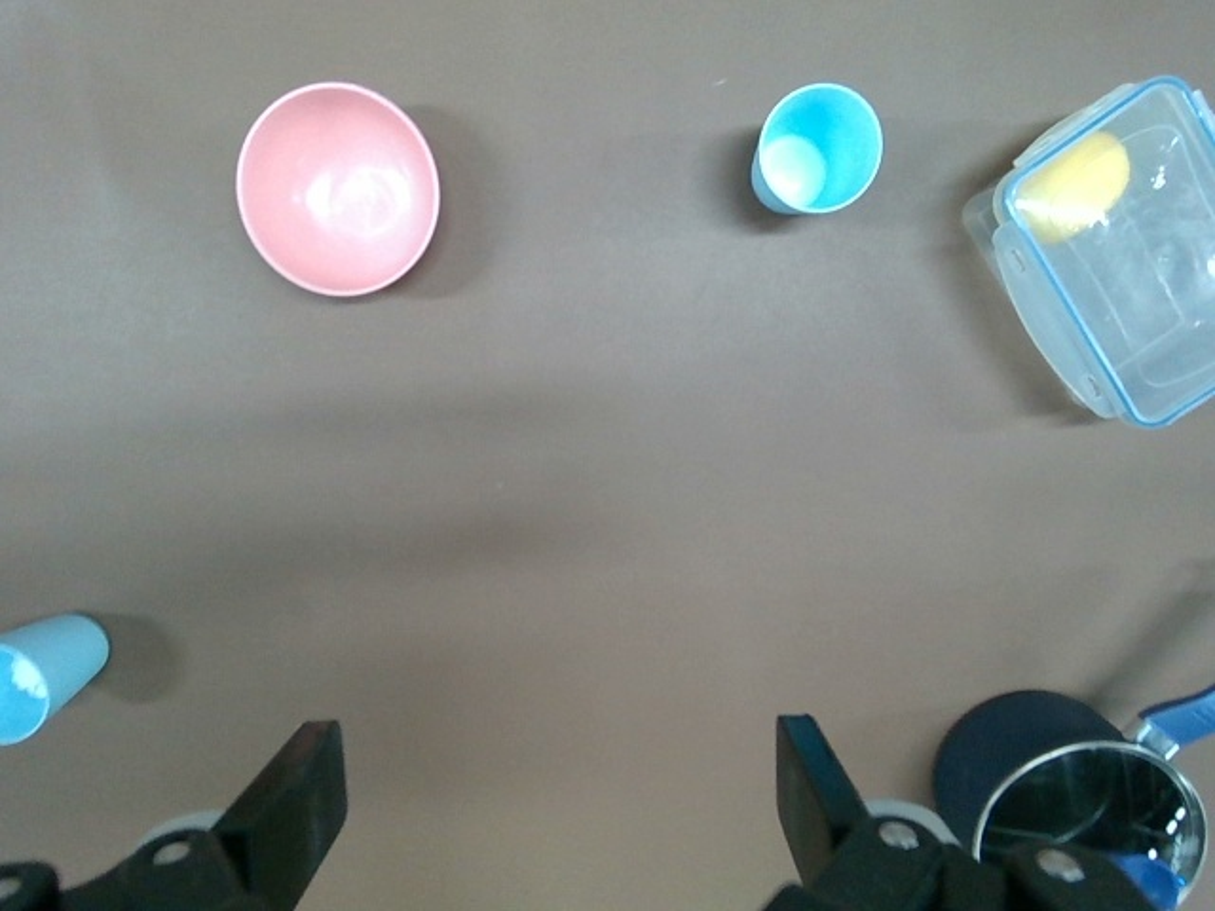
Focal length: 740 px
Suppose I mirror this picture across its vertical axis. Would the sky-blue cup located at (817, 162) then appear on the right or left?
left

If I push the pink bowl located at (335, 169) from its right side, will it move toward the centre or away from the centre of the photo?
away from the centre

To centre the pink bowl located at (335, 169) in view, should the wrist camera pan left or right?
left

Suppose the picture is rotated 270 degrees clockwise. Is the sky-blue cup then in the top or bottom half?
top

